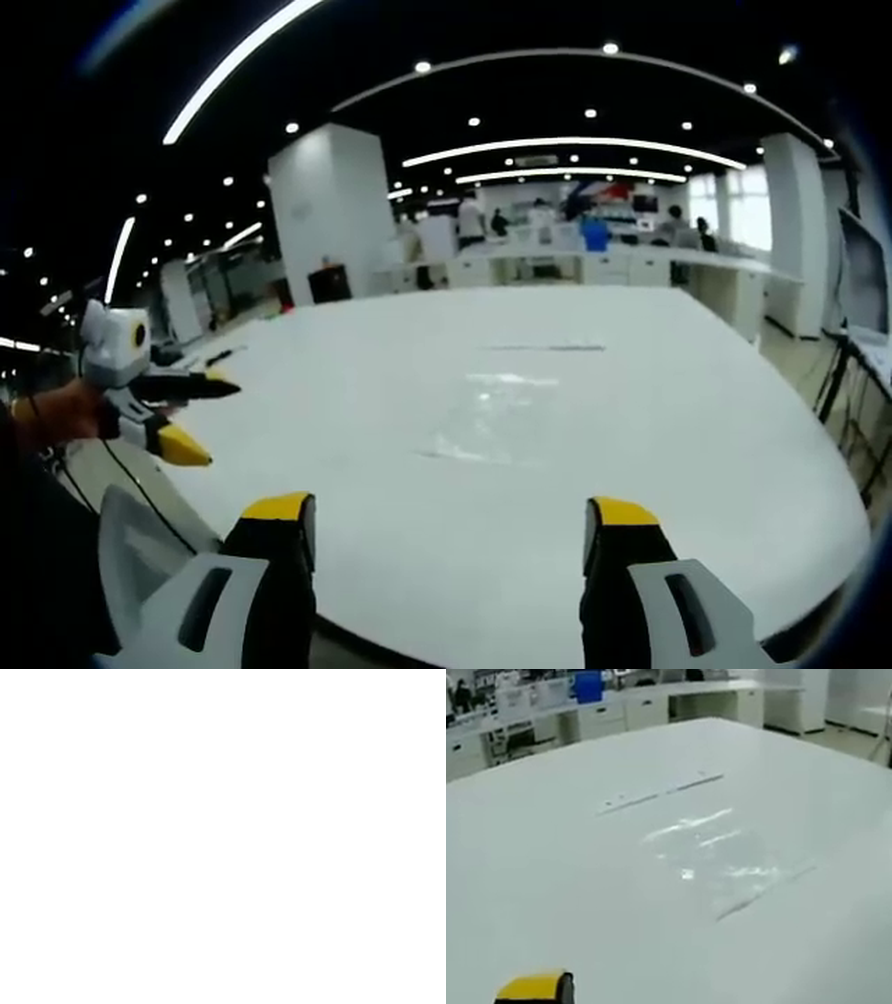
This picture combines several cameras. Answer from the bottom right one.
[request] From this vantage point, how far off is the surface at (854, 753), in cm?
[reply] 318.5cm.
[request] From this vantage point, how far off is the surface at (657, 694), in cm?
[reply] 246.3cm.
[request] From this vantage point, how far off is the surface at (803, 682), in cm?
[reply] 365.4cm.
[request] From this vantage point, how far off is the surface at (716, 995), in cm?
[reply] 26.0cm.
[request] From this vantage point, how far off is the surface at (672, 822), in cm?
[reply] 54.0cm.
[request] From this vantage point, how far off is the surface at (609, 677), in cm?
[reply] 431.5cm.
